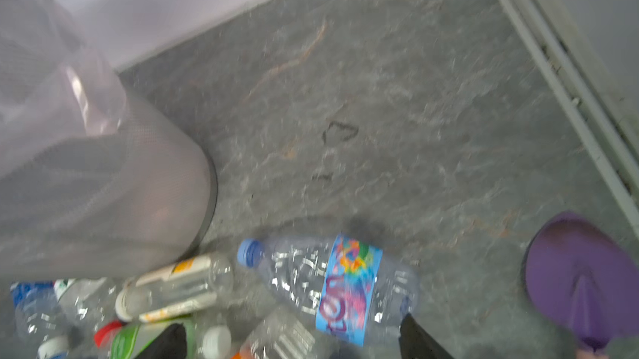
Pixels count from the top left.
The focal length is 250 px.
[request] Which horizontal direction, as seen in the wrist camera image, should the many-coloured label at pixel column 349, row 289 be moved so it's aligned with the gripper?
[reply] left
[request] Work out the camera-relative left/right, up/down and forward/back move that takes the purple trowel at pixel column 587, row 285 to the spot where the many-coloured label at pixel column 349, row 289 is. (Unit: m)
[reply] left 0.196; down 0.005; forward 0.008
